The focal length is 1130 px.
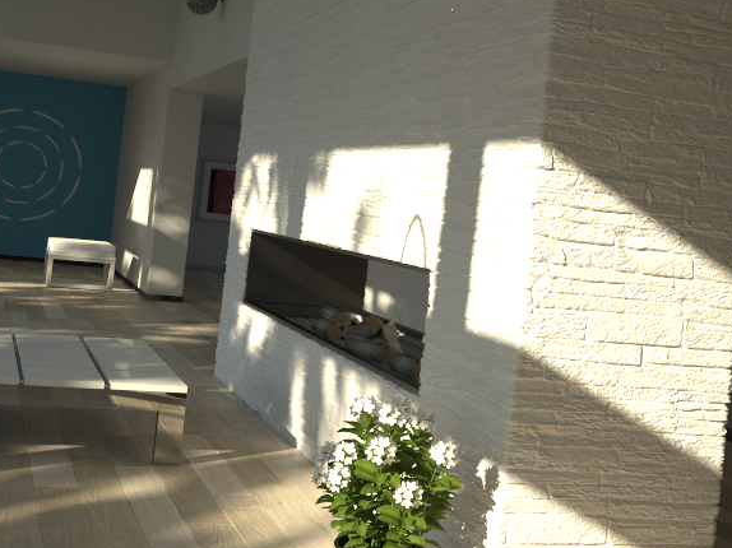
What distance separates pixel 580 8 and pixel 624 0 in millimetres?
133

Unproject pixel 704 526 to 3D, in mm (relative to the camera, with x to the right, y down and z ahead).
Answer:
(968, 721, 3292)

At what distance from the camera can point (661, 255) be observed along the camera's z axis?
3.16 metres

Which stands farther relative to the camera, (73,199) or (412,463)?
(73,199)

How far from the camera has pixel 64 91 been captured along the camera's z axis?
13.3 meters

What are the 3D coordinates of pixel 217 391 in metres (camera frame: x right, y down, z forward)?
(-0.79, 0.62, 6.05)

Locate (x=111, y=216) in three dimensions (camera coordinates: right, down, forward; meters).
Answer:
(-3.07, -0.70, 13.61)

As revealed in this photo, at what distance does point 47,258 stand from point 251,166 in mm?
5483

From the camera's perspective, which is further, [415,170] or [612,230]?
[415,170]

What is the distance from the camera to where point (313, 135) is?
16.6 ft

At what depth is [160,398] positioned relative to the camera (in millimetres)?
4319

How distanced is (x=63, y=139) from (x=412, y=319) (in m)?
5.97

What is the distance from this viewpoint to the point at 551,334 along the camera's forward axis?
308 cm

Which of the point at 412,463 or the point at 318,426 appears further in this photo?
the point at 318,426

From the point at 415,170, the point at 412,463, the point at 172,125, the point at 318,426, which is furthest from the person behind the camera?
the point at 172,125

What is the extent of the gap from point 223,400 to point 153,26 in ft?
17.7

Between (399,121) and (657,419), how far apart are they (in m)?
1.44

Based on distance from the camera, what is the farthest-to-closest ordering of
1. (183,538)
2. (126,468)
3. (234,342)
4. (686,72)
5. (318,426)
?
(234,342), (318,426), (126,468), (183,538), (686,72)

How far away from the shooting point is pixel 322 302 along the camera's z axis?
6.24 m

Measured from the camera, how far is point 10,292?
9.79m

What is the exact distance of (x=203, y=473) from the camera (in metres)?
4.30

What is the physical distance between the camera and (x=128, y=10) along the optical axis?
398 inches

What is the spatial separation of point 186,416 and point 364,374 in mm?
1460
